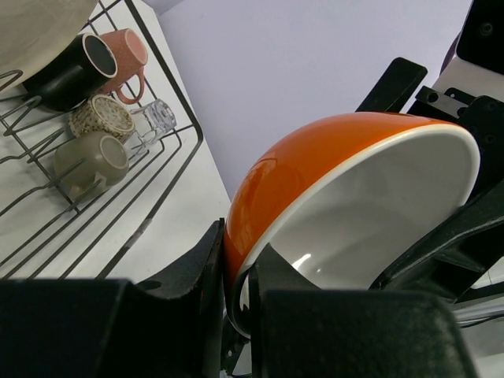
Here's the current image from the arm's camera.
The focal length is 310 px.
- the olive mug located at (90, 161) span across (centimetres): 7.4
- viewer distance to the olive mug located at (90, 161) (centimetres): 31.6
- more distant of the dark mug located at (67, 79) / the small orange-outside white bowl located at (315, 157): dark mug
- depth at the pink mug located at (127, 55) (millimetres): 382
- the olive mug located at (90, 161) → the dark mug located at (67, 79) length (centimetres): 9.0
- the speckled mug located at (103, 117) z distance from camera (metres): 0.364
